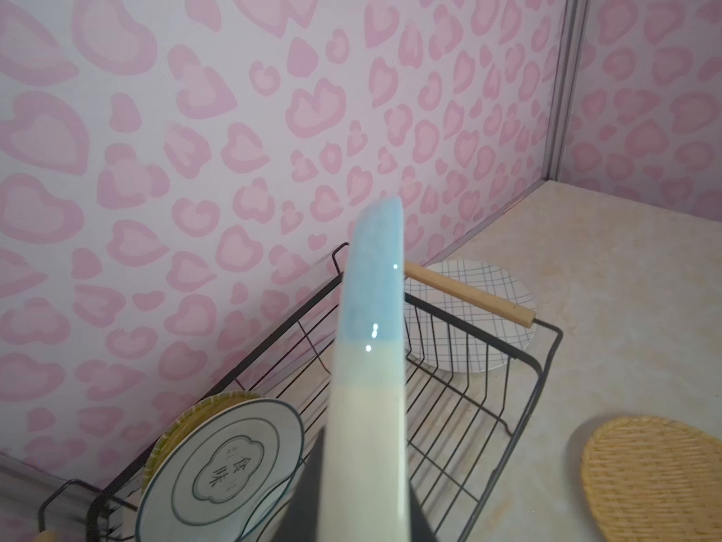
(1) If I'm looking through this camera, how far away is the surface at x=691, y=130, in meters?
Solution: 0.607 meters, roughly.
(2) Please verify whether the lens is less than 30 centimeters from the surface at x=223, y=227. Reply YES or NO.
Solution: NO
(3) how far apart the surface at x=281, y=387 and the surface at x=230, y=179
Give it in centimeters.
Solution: The distance is about 35.2 centimeters.
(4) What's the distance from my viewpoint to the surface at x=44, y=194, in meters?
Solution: Somewhere near 0.317 meters.
